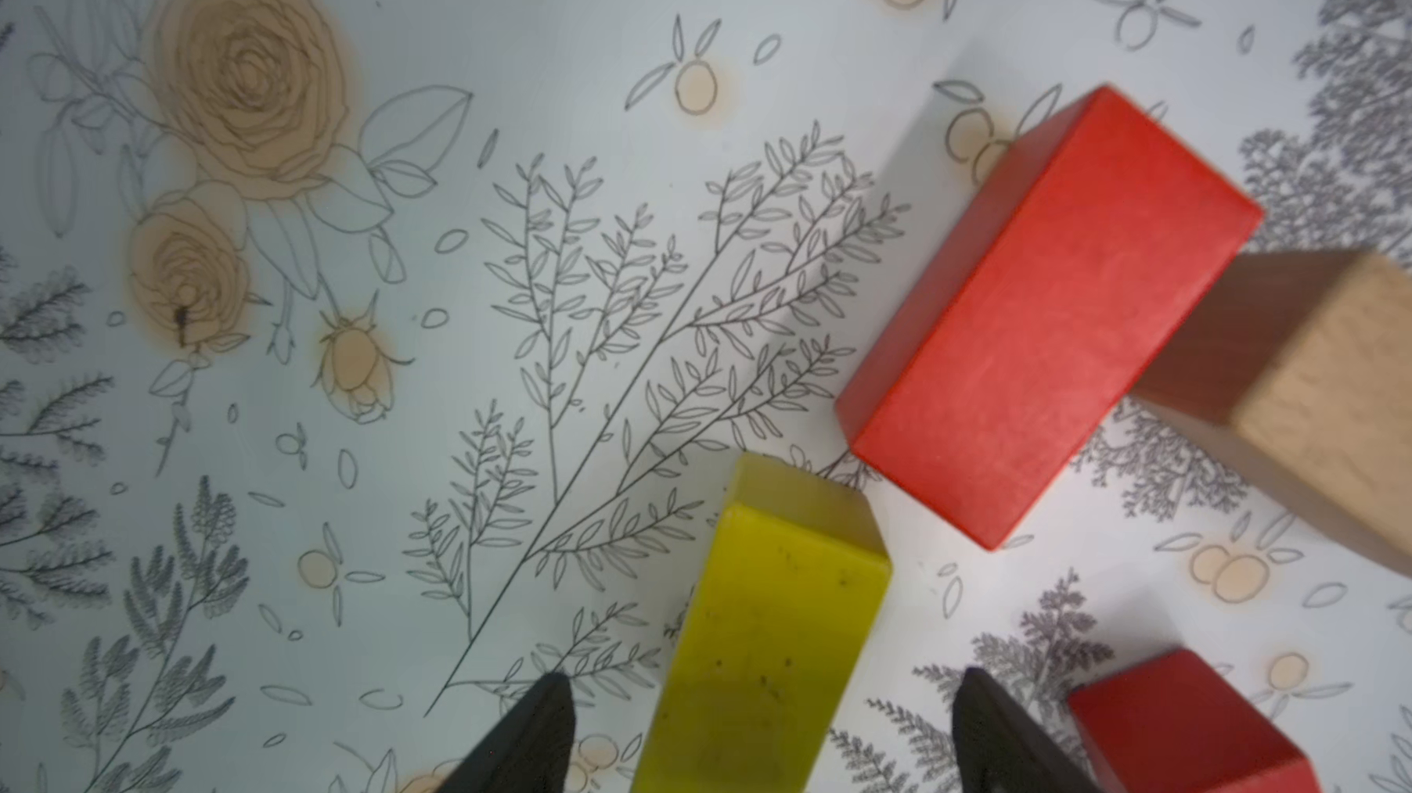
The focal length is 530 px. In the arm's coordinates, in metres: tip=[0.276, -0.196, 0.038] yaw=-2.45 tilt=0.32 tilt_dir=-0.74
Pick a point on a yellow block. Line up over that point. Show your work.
Yellow block: pixel (791, 586)
Going straight down, the gripper lands at: (755, 694)
Gap right in the picture ≈ 0.006 m
Gap up in the picture ≈ 0.022 m
Picture right, in the arm's axes = (cos(yaw), sin(yaw)) = (cos(-2.45), sin(-2.45)) = (-0.770, -0.638)
Picture up, in the arm's axes = (-sin(yaw), cos(yaw)) = (0.638, -0.770)
Move = gap right × picture right + gap up × picture up = 0.006 × (-0.770, -0.638) + 0.022 × (0.638, -0.770) = (0.009, -0.021) m
Goal = tip + move = (0.276, -0.196) + (0.009, -0.021) = (0.285, -0.217) m
Length of the move = √(0.009² + (-0.021)²) = 0.023 m
Lined up to begin with (within 0.02 m)? 0.023 ≥ 0.02, so no
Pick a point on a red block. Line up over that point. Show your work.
Red block: pixel (1100, 231)
Going straight down, the gripper lands at: (755, 694)
Gap right in the picture ≈ 0.048 m
Gap up in the picture ≈ 0.074 m
Picture right, in the arm's axes = (cos(yaw), sin(yaw)) = (cos(-2.45), sin(-2.45)) = (-0.770, -0.638)
Picture up, in the arm's axes = (-sin(yaw), cos(yaw)) = (0.638, -0.770)
Move = gap right × picture right + gap up × picture up = 0.048 × (-0.770, -0.638) + 0.074 × (0.638, -0.770) = (0.010, -0.088) m
Goal = tip + move = (0.276, -0.196) + (0.010, -0.088) = (0.286, -0.284) m
Length of the move = √(0.010² + (-0.088)²) = 0.089 m
Lined up to begin with (within 0.02 m)? 0.089 ≥ 0.02, so no
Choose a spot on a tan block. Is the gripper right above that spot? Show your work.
Tan block: pixel (1323, 374)
Going straight down, the gripper lands at: (755, 694)
Gap right in the picture ≈ 0.082 m
Gap up in the picture ≈ 0.055 m
Picture right, in the arm's axes = (cos(yaw), sin(yaw)) = (cos(-2.45), sin(-2.45)) = (-0.770, -0.638)
Picture up, in the arm's axes = (-sin(yaw), cos(yaw)) = (0.638, -0.770)
Move = gap right × picture right + gap up × picture up = 0.082 × (-0.770, -0.638) + 0.055 × (0.638, -0.770) = (-0.028, -0.095) m
Goal = tip + move = (0.276, -0.196) + (-0.028, -0.095) = (0.248, -0.291) m
Length of the move = √((-0.028)² + (-0.095)²) = 0.099 m
Lined up (within 0.02 m)? 0.099 ≥ 0.02, so no
